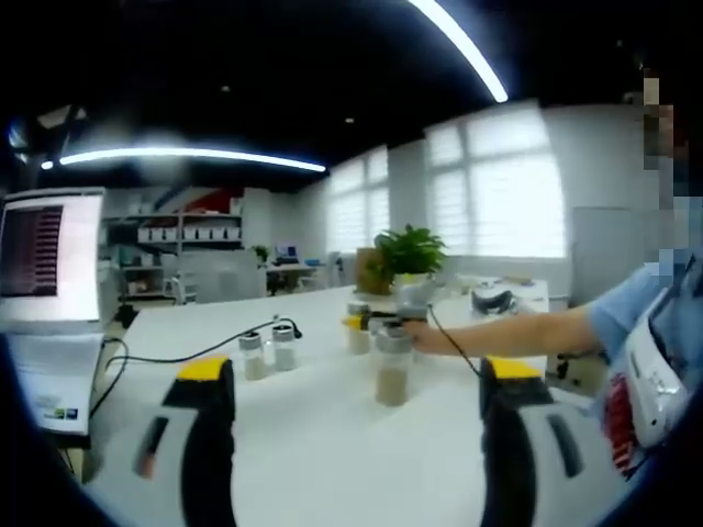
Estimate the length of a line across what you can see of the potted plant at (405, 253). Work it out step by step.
Actual size ~ 41.3 cm
Opposite edges: (366, 271), (441, 238)
Size in pixels = sqrt((441 - 366)**2 + (271 - 238)**2) = 82 px
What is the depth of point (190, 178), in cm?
390.7
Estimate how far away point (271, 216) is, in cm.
513.0
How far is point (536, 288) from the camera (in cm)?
116.9
